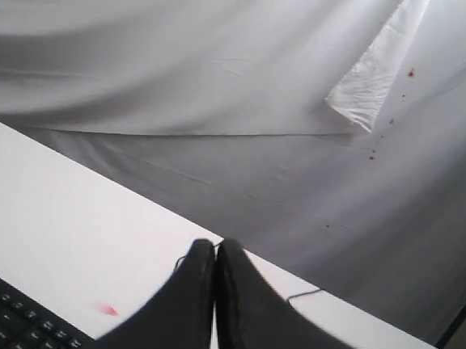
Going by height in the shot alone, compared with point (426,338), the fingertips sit higher.
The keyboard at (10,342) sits 37.9 centimetres from the gripper's fingertips.
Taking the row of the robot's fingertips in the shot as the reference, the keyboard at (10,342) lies below it.
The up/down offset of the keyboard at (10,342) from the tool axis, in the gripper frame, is 22.8 centimetres down.
